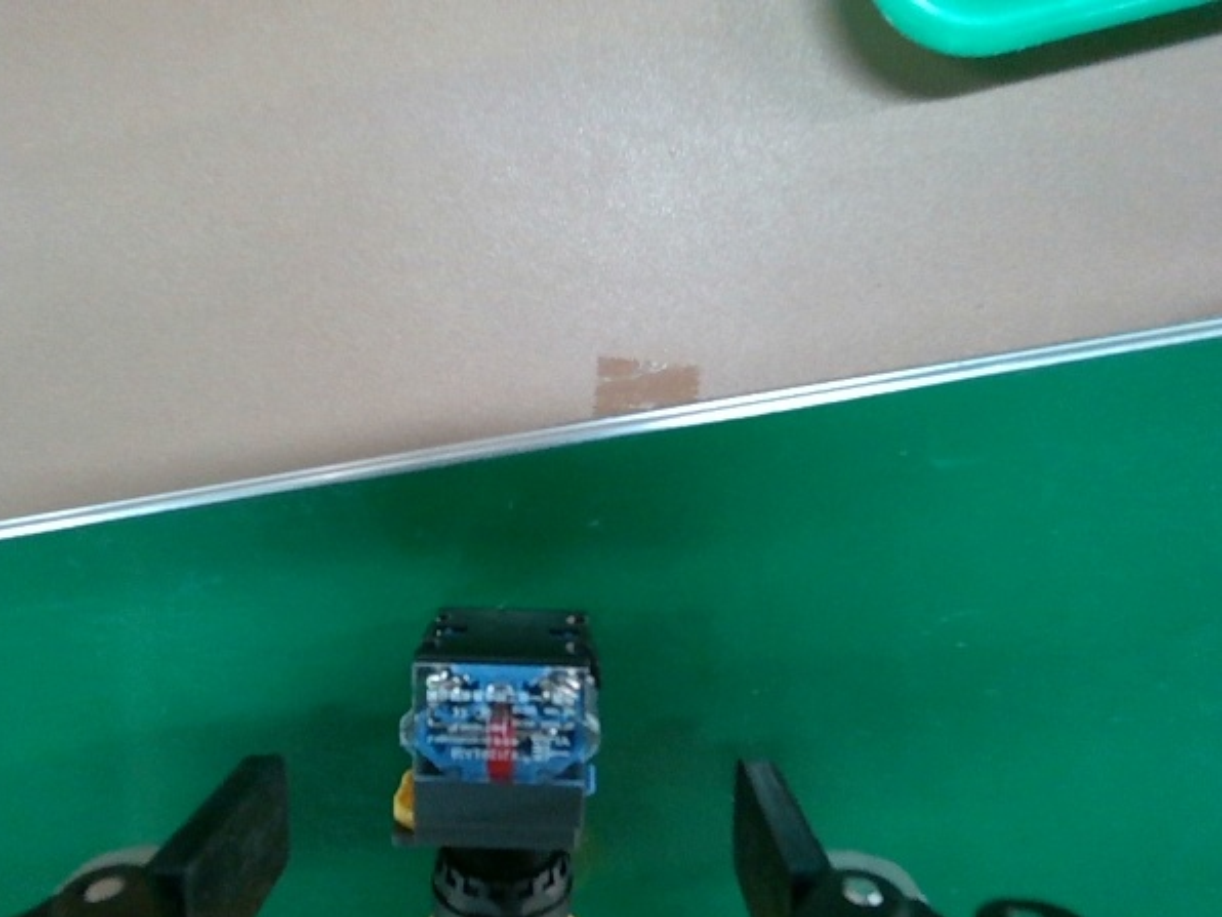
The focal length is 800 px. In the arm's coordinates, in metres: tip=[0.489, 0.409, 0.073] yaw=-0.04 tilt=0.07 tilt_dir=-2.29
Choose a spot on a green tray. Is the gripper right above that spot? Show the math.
Green tray: pixel (991, 31)
Going straight down, the gripper lands at: (519, 784)
Offset right in the picture ~ 0.109 m
Offset up in the picture ~ 0.160 m
Picture right, in the arm's axes = (cos(yaw), sin(yaw)) = (cos(-0.04), sin(-0.04)) = (0.999, -0.040)
Picture up, in the arm's axes = (-sin(yaw), cos(yaw)) = (0.040, 0.999)
Move = offset right * picture right + offset up * picture up = 0.109 * (0.999, -0.040) + 0.160 * (0.040, 0.999) = (0.115, 0.155) m
Target = tip + move = (0.489, 0.409) + (0.115, 0.155) = (0.604, 0.564) m
Length of the move = sqrt(0.115**2 + 0.155**2) = 0.193 m
Lined up (within 0.02 m)? 0.193 >= 0.02, so no
